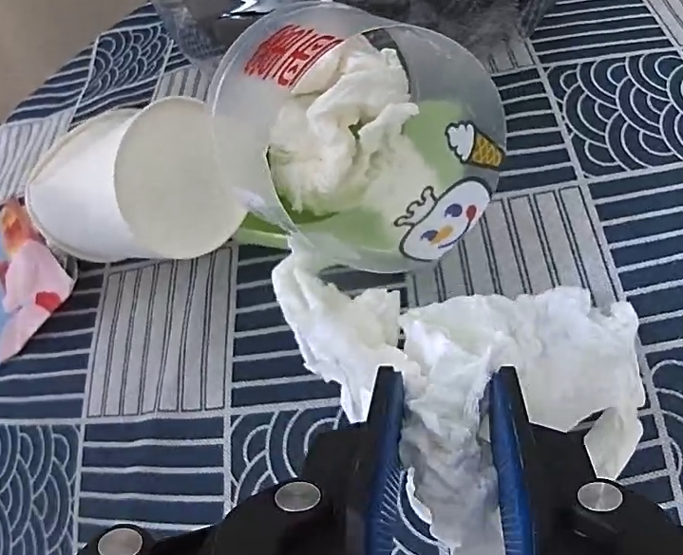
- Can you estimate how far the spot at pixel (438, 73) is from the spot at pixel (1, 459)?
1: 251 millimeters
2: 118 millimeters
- 1
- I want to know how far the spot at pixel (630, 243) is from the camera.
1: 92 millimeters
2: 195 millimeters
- 2
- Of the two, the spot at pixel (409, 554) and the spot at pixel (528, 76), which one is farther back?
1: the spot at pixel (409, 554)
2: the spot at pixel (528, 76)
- 2
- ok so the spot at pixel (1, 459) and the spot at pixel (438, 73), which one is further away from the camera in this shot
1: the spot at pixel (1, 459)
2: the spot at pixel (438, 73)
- 1
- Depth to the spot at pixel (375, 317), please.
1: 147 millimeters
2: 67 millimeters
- 1
